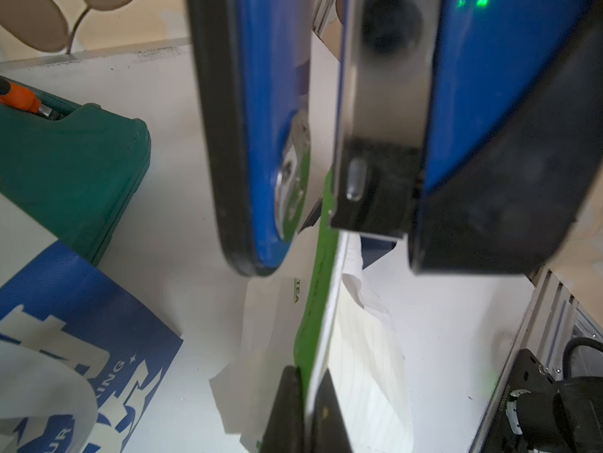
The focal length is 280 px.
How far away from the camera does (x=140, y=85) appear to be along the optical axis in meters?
0.419

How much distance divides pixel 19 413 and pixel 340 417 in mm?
148

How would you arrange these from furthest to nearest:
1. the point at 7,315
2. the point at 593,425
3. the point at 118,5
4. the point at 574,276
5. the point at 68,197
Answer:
the point at 574,276
the point at 118,5
the point at 593,425
the point at 68,197
the point at 7,315

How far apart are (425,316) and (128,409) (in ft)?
1.229

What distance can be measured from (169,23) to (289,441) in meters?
0.589

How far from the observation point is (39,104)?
0.298 m

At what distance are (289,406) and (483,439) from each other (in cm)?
43.8

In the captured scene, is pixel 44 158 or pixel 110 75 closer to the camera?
pixel 44 158

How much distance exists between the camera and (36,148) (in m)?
0.275

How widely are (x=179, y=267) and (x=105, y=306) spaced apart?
6.80 inches

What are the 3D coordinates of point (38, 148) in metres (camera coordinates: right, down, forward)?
(-0.252, -0.070, 0.275)

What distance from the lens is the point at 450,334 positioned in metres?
0.423

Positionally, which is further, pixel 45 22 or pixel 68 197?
pixel 45 22

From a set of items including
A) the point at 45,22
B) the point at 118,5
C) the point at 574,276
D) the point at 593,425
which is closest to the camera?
the point at 593,425

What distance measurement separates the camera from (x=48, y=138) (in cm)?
28.2

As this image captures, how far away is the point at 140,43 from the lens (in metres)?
0.459

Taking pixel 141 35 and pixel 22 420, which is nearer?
pixel 22 420

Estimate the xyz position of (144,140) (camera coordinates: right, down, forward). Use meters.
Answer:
(-0.179, -0.092, 0.326)

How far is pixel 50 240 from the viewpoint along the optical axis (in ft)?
0.421

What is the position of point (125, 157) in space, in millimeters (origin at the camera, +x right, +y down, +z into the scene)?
(-188, -69, 304)

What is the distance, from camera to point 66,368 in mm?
139

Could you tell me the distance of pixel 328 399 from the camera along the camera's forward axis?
7.7cm

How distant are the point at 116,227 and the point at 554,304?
0.740m
